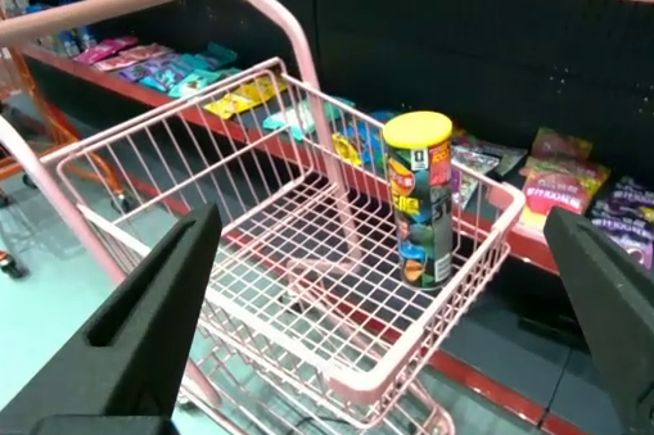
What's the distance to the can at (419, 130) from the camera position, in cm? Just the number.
41.3

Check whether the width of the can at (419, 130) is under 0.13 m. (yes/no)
yes

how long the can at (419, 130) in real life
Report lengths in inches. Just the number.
8.1

